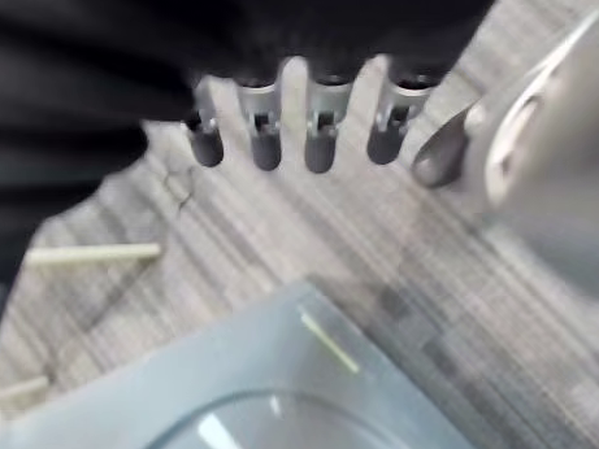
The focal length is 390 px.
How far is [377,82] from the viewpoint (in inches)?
22.15

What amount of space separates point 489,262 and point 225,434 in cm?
41.8

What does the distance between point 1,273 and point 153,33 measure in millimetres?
63

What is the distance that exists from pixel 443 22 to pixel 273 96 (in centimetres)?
6.9

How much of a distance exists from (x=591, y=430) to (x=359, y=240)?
0.393 metres

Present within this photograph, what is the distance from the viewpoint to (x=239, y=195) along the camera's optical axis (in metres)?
0.655

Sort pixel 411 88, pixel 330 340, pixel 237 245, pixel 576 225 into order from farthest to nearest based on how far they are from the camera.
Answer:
pixel 237 245 → pixel 330 340 → pixel 576 225 → pixel 411 88

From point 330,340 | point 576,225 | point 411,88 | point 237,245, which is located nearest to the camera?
point 411,88

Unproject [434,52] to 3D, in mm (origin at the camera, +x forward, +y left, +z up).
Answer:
(87, -31, 39)

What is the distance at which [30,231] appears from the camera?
0.073 m

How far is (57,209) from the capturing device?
69 mm

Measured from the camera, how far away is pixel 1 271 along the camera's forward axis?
3.20 inches

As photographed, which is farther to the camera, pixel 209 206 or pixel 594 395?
pixel 209 206

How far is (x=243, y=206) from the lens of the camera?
65.5cm

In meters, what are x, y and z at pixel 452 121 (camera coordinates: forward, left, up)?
(0.521, -0.207, 0.140)

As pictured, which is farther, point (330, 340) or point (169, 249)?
point (169, 249)

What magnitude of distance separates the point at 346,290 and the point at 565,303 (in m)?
0.294

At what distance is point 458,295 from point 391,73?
1.671 ft

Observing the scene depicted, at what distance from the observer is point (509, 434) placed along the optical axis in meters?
0.556

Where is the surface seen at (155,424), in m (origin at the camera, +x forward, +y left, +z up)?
(0.257, 0.092, -0.127)

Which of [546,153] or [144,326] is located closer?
[546,153]

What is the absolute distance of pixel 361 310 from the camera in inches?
23.91

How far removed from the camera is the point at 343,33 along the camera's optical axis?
2.97 inches
